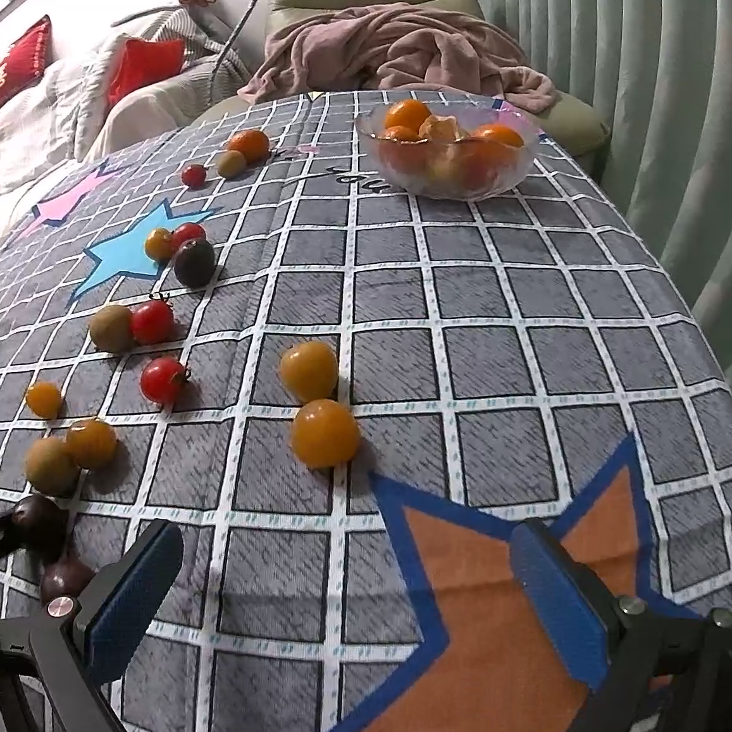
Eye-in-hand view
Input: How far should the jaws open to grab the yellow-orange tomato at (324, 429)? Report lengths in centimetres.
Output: Approx. 2.2 centimeters.
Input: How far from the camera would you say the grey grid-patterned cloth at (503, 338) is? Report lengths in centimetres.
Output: Approx. 15.7 centimeters.
